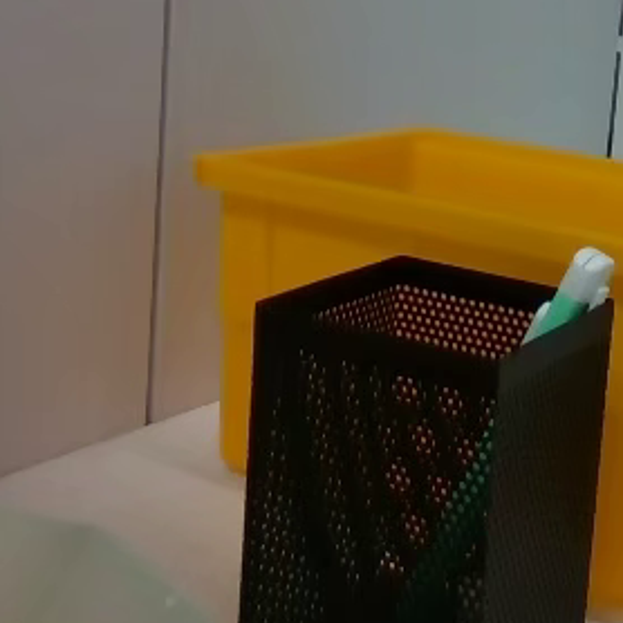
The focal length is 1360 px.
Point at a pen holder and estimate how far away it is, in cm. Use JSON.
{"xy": [424, 494], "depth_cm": 33.3}
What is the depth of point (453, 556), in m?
0.33
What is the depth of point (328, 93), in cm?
62.5
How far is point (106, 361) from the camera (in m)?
0.53
